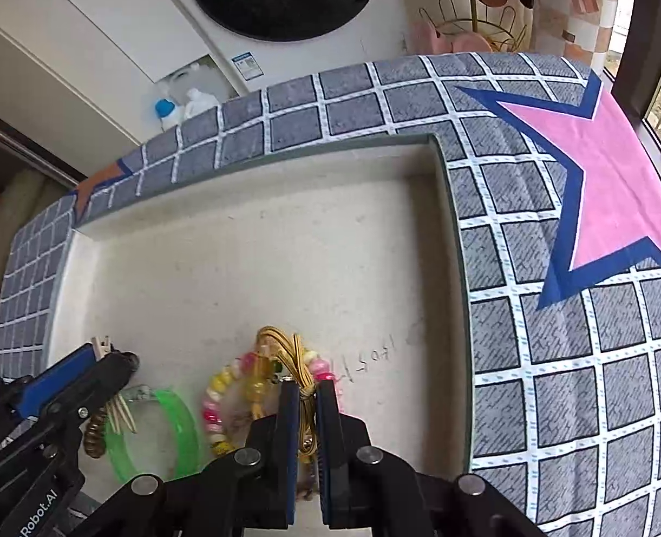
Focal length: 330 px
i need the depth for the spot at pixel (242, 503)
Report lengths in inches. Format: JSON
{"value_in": 2.3}

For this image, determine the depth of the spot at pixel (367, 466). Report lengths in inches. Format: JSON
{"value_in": 2.7}

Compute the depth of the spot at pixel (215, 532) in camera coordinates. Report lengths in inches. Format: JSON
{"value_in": 1.7}

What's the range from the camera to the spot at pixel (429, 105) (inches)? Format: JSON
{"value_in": 7.8}

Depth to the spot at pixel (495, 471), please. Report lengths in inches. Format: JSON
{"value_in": 4.6}

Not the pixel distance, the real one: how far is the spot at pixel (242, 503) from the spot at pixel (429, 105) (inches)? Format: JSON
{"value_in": 9.0}

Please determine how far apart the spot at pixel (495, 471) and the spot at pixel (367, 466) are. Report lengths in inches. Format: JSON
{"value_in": 3.7}

